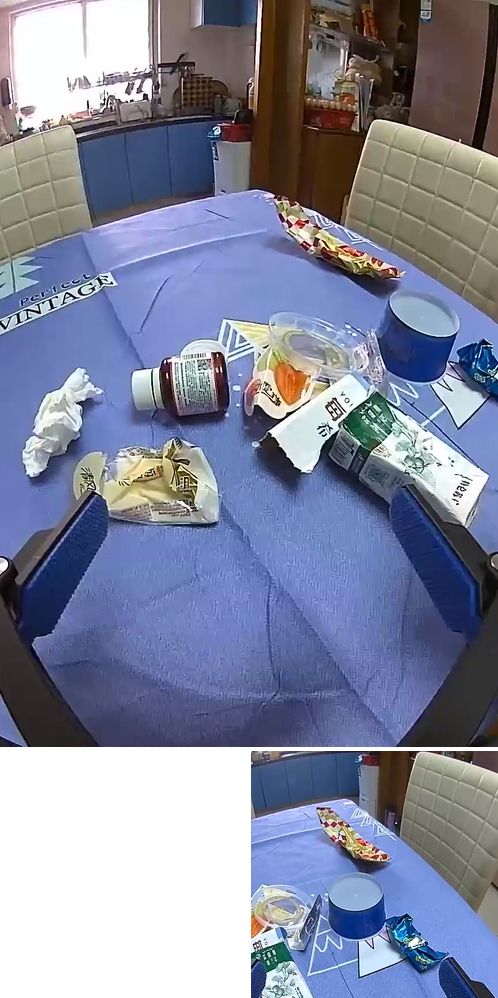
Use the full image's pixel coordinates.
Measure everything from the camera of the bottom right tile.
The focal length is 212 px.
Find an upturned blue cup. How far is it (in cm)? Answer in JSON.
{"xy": [356, 912], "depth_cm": 24.6}
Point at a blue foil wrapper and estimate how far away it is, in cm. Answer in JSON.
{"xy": [416, 946], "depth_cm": 23.6}
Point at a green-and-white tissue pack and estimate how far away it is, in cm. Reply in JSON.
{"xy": [284, 992], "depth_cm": 19.0}
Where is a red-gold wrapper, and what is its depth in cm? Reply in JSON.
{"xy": [352, 840], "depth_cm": 42.3}
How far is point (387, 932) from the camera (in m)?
0.28
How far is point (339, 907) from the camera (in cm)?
24.9
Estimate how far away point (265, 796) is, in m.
2.58
